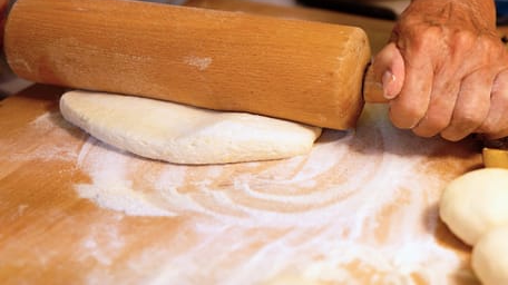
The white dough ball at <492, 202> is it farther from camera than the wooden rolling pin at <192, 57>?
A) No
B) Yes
A

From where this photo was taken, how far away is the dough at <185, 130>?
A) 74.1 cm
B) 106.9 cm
A

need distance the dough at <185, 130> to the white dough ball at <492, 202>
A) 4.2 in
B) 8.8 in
B

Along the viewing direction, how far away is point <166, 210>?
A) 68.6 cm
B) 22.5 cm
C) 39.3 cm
A

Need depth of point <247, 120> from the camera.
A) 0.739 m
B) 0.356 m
A

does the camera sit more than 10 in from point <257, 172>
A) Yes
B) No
A

